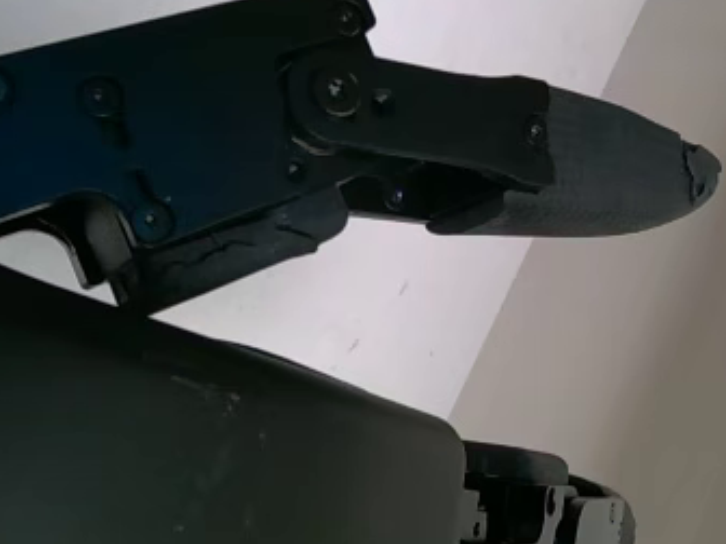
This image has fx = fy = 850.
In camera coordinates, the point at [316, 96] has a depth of 9 centimetres.
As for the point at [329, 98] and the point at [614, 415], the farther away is the point at [614, 415].
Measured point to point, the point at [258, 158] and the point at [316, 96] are 1 centimetre apart.
